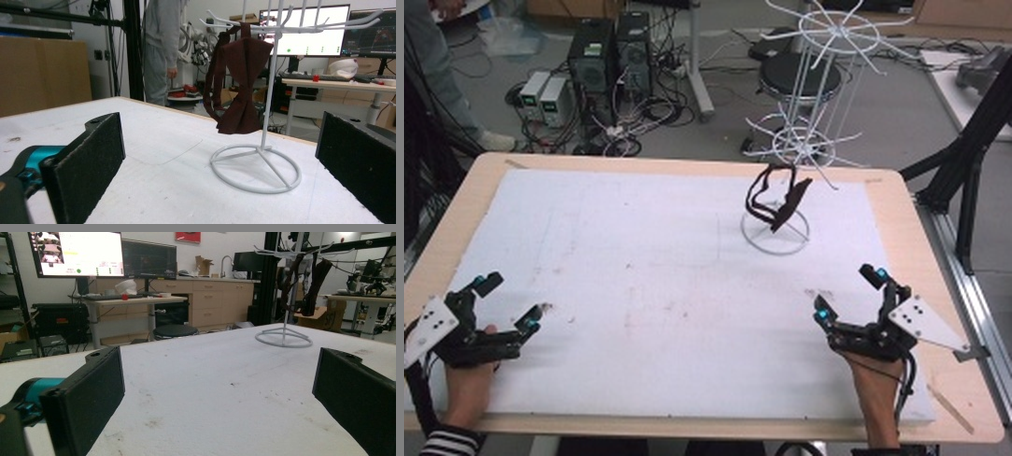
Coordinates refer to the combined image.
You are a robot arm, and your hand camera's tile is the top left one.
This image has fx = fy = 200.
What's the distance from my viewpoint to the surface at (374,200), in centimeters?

About 6.7 cm.

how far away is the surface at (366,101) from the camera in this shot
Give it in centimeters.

Its depth is about 164.8 cm.

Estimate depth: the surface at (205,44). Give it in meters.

3.180 m.

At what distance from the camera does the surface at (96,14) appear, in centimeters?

The camera is 126.3 cm from the surface at (96,14).

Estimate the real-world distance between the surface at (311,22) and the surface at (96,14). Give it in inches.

Approximately 58.4 in.

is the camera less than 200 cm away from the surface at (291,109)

yes

